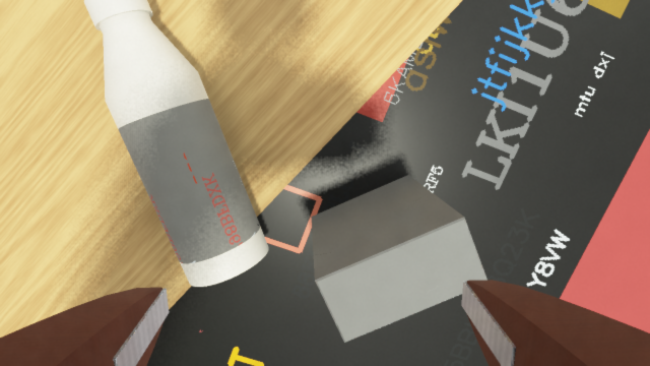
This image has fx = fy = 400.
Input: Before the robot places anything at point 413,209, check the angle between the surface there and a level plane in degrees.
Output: 90
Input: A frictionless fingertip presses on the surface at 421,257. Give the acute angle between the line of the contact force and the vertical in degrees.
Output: 0
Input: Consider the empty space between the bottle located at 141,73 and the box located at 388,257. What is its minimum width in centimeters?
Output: 3
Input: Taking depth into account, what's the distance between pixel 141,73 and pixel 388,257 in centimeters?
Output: 15
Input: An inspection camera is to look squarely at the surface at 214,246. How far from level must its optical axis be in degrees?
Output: 80
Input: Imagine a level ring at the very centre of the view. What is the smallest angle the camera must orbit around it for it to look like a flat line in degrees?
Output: 78
